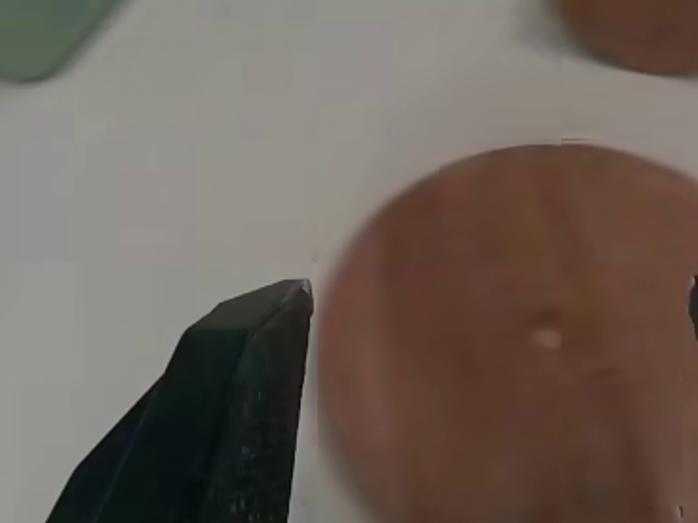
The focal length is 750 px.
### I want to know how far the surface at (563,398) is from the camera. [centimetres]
18.9 cm

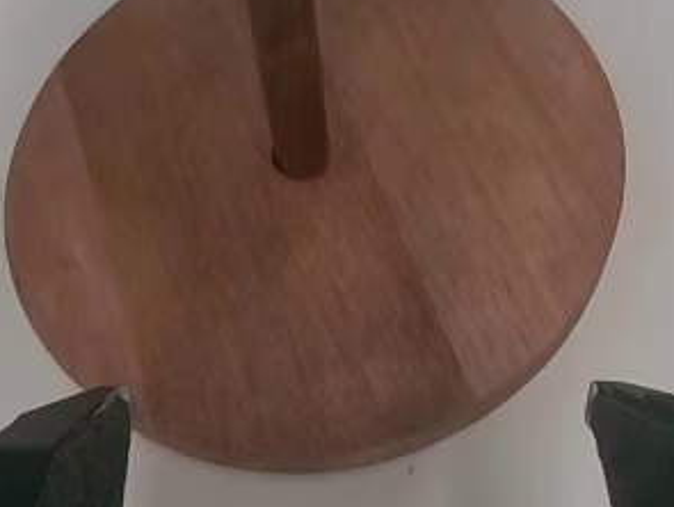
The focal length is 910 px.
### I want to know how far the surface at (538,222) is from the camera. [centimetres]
18.7 cm

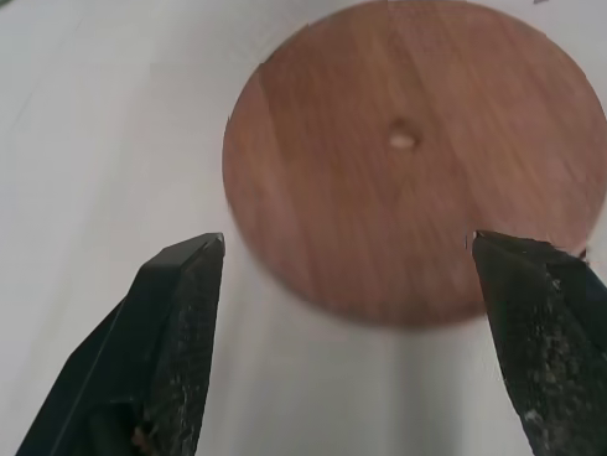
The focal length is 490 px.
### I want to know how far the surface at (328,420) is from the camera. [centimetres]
15.1 cm

